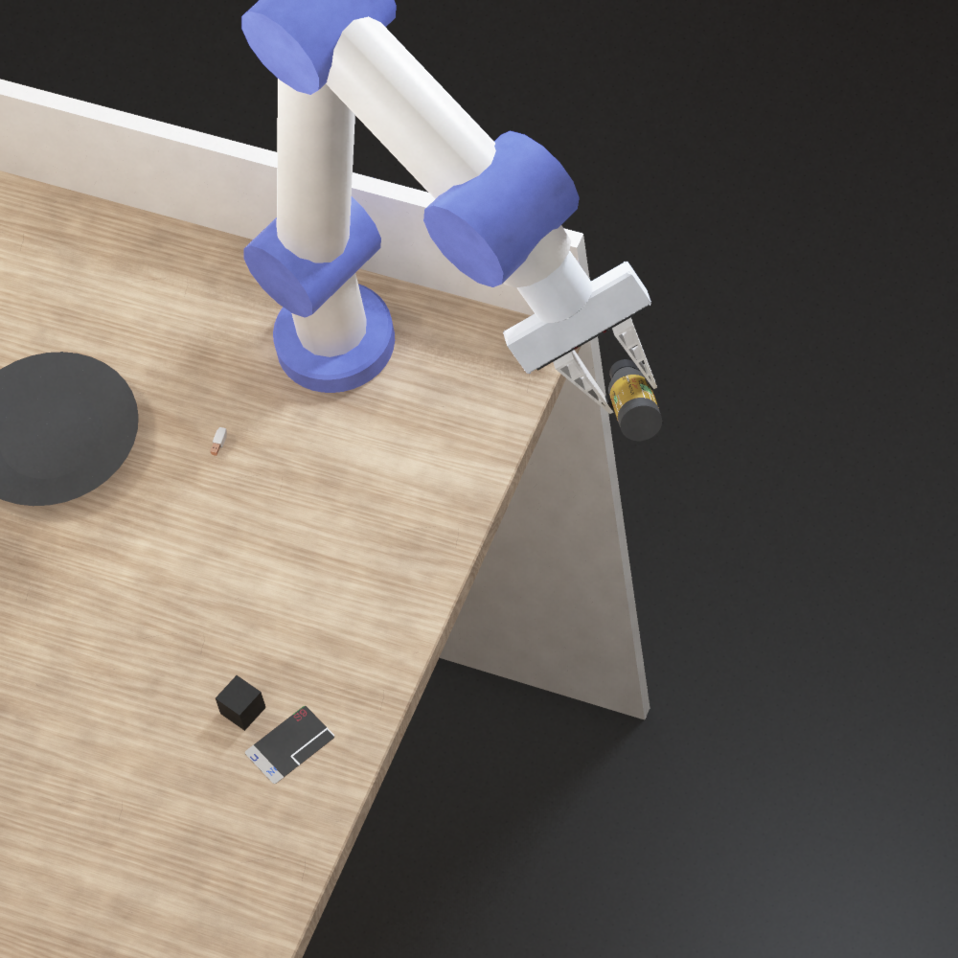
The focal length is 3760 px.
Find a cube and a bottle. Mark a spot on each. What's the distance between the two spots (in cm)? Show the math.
Cube: pixel (240, 702), depth ≈ 407.8 cm
Bottle: pixel (633, 401), depth ≈ 382.9 cm
Gap across the image ≈ 52.6 cm
Depth gap = 407.8 − 382.9 = 24.9 cm
Straight-line distance = √(gap across the image² + depth gap²) = √(52.6² + 24.9²) = 58.2 cm
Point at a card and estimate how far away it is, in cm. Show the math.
Location: (289, 744)
Edges: (259, 768), (320, 720)
Size in the image = √((320 − 259)² + (768 − 720)²) = 78 px
Actual size ≈ 8.5 cm
Distance from the camera = focal length × actual size ÷ size in the image = 3760 × 8.5 ÷ 78 = 409.7 cm
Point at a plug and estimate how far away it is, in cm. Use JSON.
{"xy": [218, 441], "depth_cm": 429.3}
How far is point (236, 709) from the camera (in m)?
4.07
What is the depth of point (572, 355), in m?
3.82
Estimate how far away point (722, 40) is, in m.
5.74
